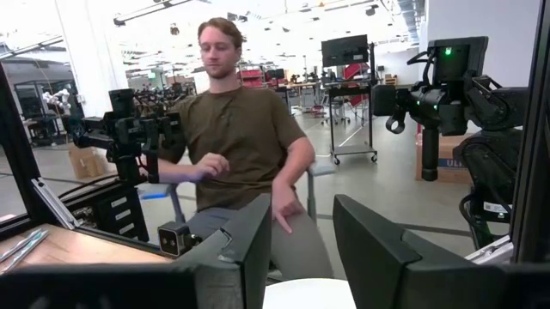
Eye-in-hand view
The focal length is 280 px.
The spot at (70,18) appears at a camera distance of 308.9 cm.
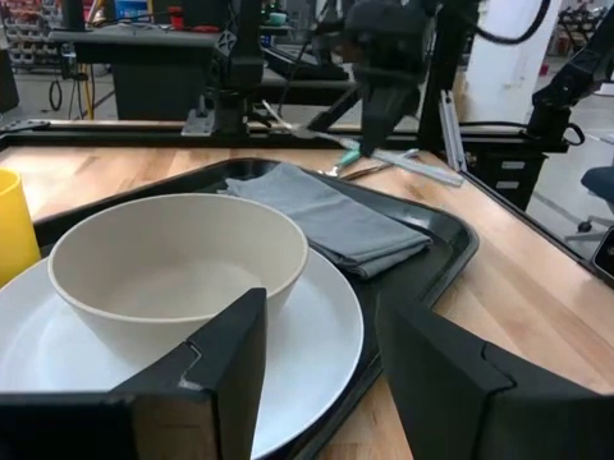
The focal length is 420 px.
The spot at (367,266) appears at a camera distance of 38.6 cm.
